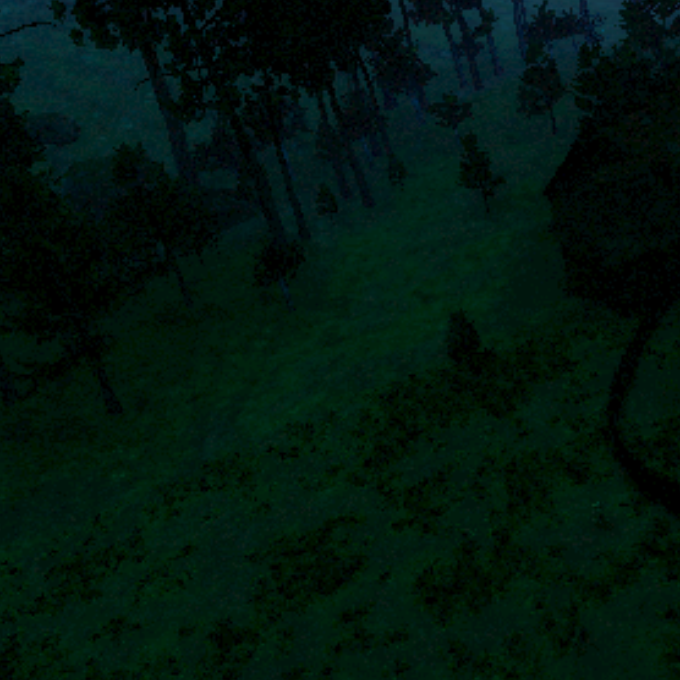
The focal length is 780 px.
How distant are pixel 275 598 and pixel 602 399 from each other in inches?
572

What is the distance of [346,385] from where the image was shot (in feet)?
134

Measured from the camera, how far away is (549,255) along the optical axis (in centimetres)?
4710

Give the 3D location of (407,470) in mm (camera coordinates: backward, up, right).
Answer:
(-32629, -4971, 2847)

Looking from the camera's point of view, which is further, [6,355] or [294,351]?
[6,355]

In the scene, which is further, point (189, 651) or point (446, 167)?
point (446, 167)

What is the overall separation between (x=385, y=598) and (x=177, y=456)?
16766mm

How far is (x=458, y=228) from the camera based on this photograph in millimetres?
56895

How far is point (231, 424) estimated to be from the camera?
136ft

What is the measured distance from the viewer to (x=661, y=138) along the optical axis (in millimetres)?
44297

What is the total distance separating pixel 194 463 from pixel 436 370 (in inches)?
483

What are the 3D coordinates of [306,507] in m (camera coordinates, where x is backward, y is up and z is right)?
(-32.90, -6.32, -1.13)

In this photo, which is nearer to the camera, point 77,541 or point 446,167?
point 77,541

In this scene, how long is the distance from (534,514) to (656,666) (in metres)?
8.03

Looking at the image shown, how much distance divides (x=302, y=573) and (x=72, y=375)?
2496cm

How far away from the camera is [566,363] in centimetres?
3530

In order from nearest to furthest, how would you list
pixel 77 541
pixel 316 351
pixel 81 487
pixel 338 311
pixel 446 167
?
pixel 77 541 < pixel 81 487 < pixel 316 351 < pixel 338 311 < pixel 446 167

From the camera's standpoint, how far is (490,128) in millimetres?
75679

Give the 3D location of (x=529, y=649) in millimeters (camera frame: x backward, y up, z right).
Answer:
(-22390, -8051, 5202)

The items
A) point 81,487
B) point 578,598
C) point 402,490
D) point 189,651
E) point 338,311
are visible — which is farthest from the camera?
point 338,311

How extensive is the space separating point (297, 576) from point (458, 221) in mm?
35584

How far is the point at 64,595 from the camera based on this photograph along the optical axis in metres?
33.1

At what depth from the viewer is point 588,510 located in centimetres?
2610
